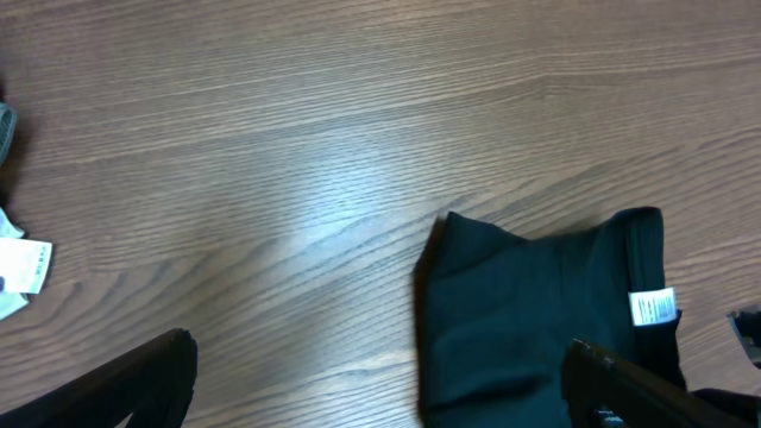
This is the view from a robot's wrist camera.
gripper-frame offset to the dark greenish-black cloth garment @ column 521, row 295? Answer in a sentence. Measured from the fingertips in the end effector's frame, the dark greenish-black cloth garment @ column 521, row 295 lies 132 mm right, 156 mm down and 223 mm forward.
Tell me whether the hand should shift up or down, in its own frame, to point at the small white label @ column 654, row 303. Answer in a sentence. For pointing at the small white label @ column 654, row 303, the required vertical shift in the gripper's own frame is down.
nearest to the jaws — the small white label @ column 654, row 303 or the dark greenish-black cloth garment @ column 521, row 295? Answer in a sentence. Of the small white label @ column 654, row 303 and the dark greenish-black cloth garment @ column 521, row 295, the manipulator's fingertips sit nearer to the dark greenish-black cloth garment.
